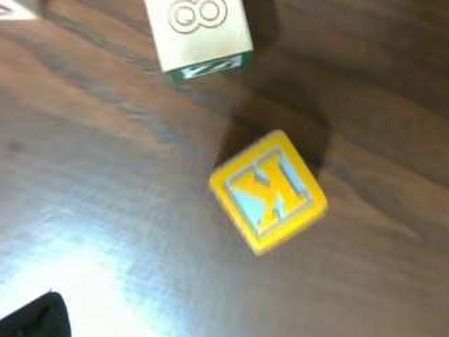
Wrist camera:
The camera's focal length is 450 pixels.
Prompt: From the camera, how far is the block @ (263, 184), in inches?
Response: Roughly 5.8in from the viewpoint.

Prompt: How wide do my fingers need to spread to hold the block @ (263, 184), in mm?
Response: 31mm, roughly.

